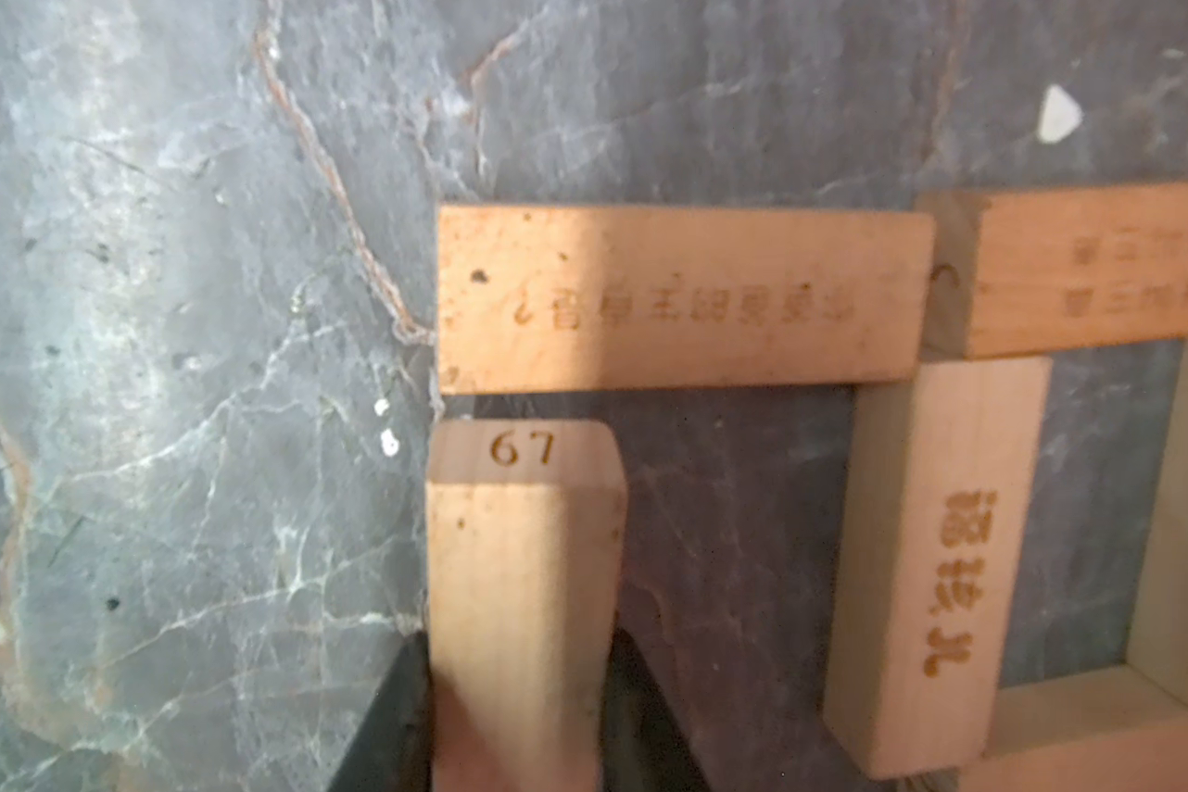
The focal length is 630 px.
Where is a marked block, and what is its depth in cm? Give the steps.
Position in the image: (1077, 266)
Edge pixels: (1141, 185), (1147, 339)
Apparent span = √((1147 - 1141)² + (339 - 185)²) = 154 px
Actual span ≈ 2.5 cm
Depth = focal length × actual span / apparent span = 630 × 2.5 / 154 = 10.2 cm
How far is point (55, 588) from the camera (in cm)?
9.9
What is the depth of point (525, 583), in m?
0.08
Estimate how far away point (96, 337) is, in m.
0.09
